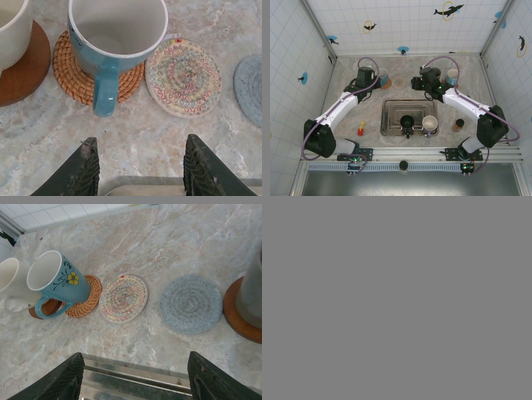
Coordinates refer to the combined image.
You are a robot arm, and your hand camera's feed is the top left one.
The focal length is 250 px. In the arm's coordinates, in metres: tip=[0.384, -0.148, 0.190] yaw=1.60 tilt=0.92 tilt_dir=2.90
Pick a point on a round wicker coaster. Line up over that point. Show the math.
Round wicker coaster: pixel (73, 75)
Where the gripper would land: (82, 160)
Gap right in the image ≈ -0.018 m
Gap up in the image ≈ 0.089 m
Image right, in the arm's axes = (cos(yaw), sin(yaw)) = (cos(1.60), sin(1.60)) = (-0.029, 1.000)
Image up, in the arm's axes = (-sin(yaw), cos(yaw)) = (-1.000, -0.029)
Move = gap right × image right + gap up × image up = -0.018 × (-0.029, 1.000) + 0.089 × (-1.000, -0.029) = (-0.088, -0.021) m
New position = tip + move = (0.384, -0.148) + (-0.088, -0.021) = (0.296, -0.169) m
Length of the move = √((-0.088)² + (-0.021)²) = 0.090 m
Already lined up (within 0.02 m)? 0.090 ≥ 0.02, so no
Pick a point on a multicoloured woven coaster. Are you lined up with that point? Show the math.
Multicoloured woven coaster: pixel (183, 77)
Where the gripper would land: (82, 160)
Gap right in the image ≈ 0.117 m
Gap up in the image ≈ 0.099 m
Image right, in the arm's axes = (cos(yaw), sin(yaw)) = (cos(1.60), sin(1.60)) = (-0.029, 1.000)
Image up, in the arm's axes = (-sin(yaw), cos(yaw)) = (-1.000, -0.029)
Move = gap right × image right + gap up × image up = 0.117 × (-0.029, 1.000) + 0.099 × (-1.000, -0.029) = (-0.102, 0.114) m
New position = tip + move = (0.384, -0.148) + (-0.102, 0.114) = (0.282, -0.034) m
Length of the move = √((-0.102)² + 0.114²) = 0.153 m
Lined up (within 0.02 m)? 0.153 ≥ 0.02, so no
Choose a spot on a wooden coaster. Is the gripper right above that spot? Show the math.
Wooden coaster: pixel (24, 77)
Where the gripper would land: (82, 160)
Gap right in the image ≈ -0.067 m
Gap up in the image ≈ 0.079 m
Image right, in the arm's axes = (cos(yaw), sin(yaw)) = (cos(1.60), sin(1.60)) = (-0.029, 1.000)
Image up, in the arm's axes = (-sin(yaw), cos(yaw)) = (-1.000, -0.029)
Move = gap right × image right + gap up × image up = -0.067 × (-0.029, 1.000) + 0.079 × (-1.000, -0.029) = (-0.077, -0.069) m
New position = tip + move = (0.384, -0.148) + (-0.077, -0.069) = (0.307, -0.217) m
Length of the move = √((-0.077)² + (-0.069)²) = 0.103 m
Lined up (within 0.02 m)? 0.103 ≥ 0.02, so no
